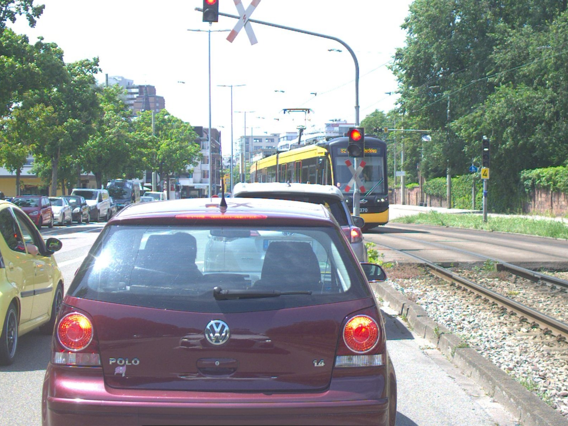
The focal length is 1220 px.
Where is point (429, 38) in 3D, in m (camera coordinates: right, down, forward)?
(8.92, -10.64, 74.72)

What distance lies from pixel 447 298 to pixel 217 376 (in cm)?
1289

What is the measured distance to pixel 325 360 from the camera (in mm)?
5208

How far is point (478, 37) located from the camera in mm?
74815

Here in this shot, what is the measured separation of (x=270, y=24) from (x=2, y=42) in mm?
23059

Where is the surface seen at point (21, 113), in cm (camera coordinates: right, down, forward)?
(-1346, -505, 6228)

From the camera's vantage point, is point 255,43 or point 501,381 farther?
point 255,43

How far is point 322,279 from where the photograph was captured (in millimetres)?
5332

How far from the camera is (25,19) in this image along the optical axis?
52.3m

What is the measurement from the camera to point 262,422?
201 inches

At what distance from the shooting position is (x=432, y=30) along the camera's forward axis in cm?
7406

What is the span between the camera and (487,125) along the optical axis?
6910 cm

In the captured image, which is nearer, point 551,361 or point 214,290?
point 214,290

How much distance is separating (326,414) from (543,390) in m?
4.44

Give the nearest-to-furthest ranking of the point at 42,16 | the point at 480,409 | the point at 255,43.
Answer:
the point at 480,409
the point at 255,43
the point at 42,16

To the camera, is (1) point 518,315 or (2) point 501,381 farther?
(1) point 518,315

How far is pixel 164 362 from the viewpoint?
5.17 m

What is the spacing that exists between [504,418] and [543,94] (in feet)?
198

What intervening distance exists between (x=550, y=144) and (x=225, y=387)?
63.8 metres

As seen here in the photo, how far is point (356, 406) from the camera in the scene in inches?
205

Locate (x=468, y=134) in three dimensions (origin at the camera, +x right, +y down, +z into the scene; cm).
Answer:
(1178, -500, 7795)

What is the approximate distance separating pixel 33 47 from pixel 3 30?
10.0ft

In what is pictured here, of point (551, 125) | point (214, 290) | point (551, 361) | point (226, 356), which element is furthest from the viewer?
point (551, 125)
